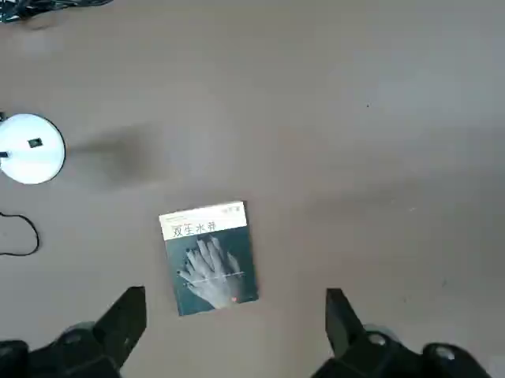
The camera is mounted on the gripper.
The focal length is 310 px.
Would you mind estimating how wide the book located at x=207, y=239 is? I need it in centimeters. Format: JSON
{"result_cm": 16.4}
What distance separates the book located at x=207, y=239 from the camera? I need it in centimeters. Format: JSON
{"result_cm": 60.6}
